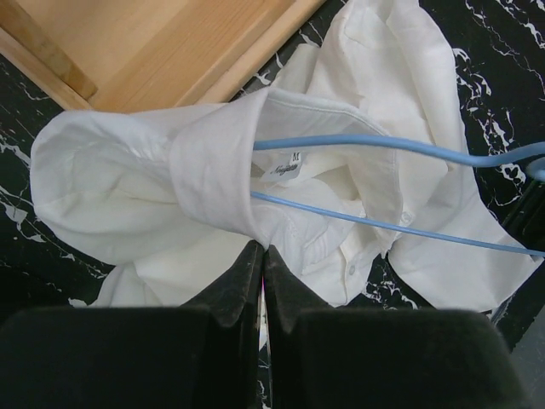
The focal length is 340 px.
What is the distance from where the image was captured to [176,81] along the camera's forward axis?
1.097 ft

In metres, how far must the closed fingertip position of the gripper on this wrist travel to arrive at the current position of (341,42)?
0.21

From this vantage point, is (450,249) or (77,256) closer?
(77,256)

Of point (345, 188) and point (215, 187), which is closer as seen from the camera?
point (215, 187)

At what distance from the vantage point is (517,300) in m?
0.45

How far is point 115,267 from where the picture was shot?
32.3 cm

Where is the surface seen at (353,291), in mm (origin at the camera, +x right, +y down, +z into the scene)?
(96, 94, 367)

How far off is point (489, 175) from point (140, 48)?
1.445 ft

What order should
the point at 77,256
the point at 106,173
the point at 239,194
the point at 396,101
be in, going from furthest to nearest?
the point at 77,256, the point at 396,101, the point at 106,173, the point at 239,194

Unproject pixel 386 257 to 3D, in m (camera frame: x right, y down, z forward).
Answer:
(0.144, 0.061, 0.402)

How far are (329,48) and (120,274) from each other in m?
0.28

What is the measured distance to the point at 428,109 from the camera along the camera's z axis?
0.946ft

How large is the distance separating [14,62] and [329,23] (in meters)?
0.30

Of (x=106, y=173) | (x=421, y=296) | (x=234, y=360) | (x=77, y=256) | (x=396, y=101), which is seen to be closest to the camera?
(x=234, y=360)

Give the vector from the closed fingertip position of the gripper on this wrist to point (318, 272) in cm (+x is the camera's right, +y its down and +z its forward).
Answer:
(5.7, 5.0, 20.1)

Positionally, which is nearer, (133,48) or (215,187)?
(215,187)

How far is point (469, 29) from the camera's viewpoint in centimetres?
41.1

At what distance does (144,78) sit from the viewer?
32.8 centimetres

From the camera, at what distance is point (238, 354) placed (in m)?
0.05

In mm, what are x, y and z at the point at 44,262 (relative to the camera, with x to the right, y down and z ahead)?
(-215, 54, 321)

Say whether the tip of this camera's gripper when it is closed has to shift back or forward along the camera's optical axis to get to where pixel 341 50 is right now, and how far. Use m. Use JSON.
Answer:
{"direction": "forward", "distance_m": 0.123}

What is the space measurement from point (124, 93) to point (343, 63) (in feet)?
0.68

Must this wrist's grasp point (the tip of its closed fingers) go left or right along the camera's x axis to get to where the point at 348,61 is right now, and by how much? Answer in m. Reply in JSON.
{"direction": "right", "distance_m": 0.069}

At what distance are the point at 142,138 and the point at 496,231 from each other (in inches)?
16.92

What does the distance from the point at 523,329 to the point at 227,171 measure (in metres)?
0.52

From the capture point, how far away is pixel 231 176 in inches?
4.94

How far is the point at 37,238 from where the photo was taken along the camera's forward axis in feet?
1.05
